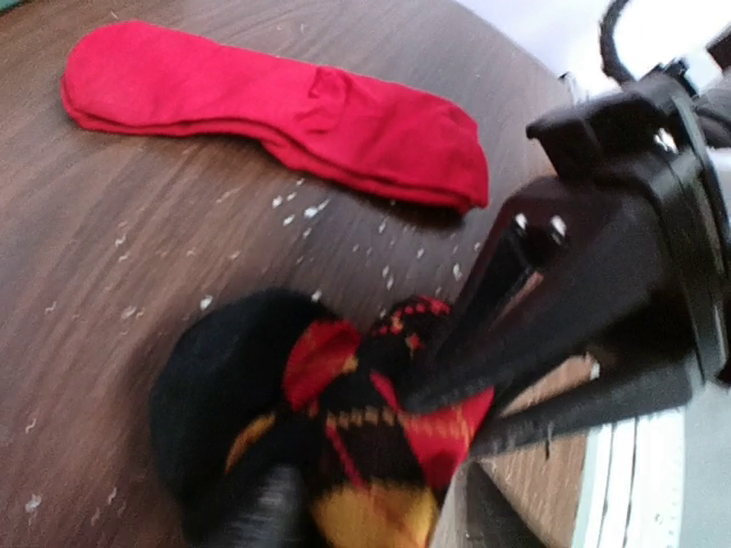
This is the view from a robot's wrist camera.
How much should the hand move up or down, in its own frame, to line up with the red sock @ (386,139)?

2.9 in up

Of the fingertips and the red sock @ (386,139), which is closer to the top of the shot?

the red sock @ (386,139)

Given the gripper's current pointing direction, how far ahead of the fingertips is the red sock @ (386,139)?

5.6 in

